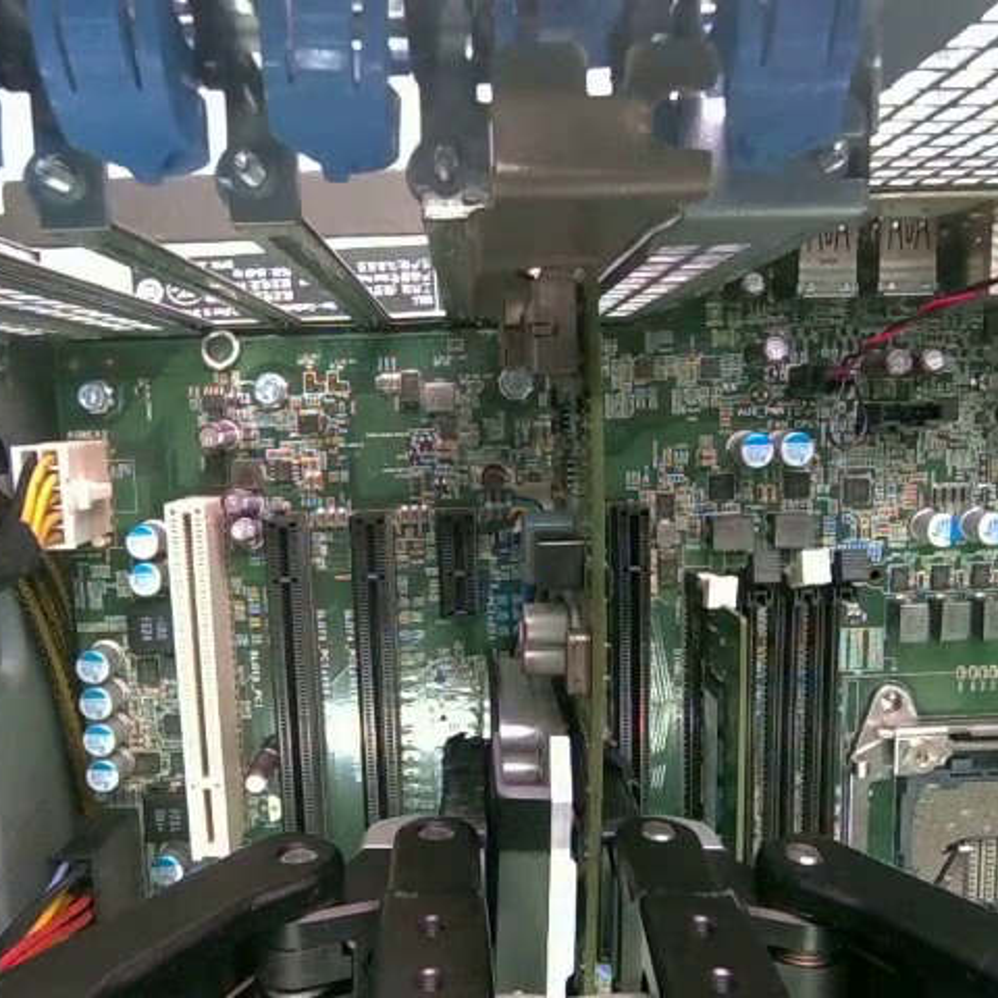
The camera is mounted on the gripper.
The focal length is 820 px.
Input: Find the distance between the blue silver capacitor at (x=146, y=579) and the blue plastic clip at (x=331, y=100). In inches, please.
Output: Between the blue silver capacitor at (x=146, y=579) and the blue plastic clip at (x=331, y=100), the distance is 5.7 inches.
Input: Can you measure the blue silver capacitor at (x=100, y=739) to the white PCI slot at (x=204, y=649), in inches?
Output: The straight-line distance between the blue silver capacitor at (x=100, y=739) and the white PCI slot at (x=204, y=649) is 1.3 inches.
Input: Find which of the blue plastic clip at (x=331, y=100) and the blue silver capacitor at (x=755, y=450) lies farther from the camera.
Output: Depth comparison of the blue plastic clip at (x=331, y=100) and the blue silver capacitor at (x=755, y=450): the farther is the blue silver capacitor.
